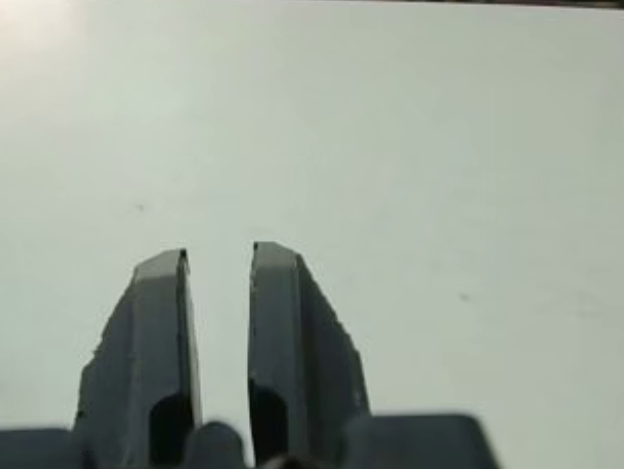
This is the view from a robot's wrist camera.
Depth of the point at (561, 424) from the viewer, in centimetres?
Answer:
18.3 centimetres
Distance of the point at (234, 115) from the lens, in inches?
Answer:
14.9 inches
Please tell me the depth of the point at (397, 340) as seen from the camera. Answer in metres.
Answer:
0.211 metres
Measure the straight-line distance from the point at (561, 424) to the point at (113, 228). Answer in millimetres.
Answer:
194 millimetres
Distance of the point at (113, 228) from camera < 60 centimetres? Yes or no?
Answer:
yes
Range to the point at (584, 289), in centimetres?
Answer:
23.6 centimetres
